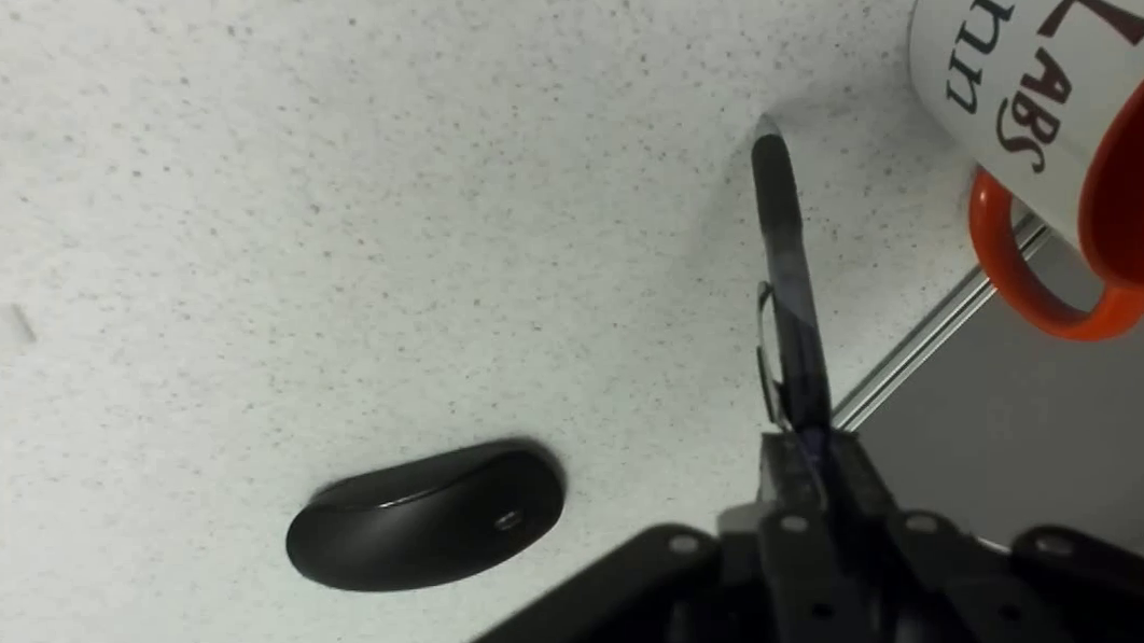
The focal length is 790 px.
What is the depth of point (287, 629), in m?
0.387
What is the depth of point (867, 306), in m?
0.321
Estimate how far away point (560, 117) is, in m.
0.244
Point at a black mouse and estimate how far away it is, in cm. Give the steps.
Position in the image: (417, 523)
Edge pixels: (290, 558), (564, 487)
Apparent size = √((564 − 290)² + (558 − 487)²) = 283 px
Real size ≈ 11.5 cm
Depth = focal length × real size ÷ apparent size = 790 × 11.5 ÷ 283 = 32.1 cm
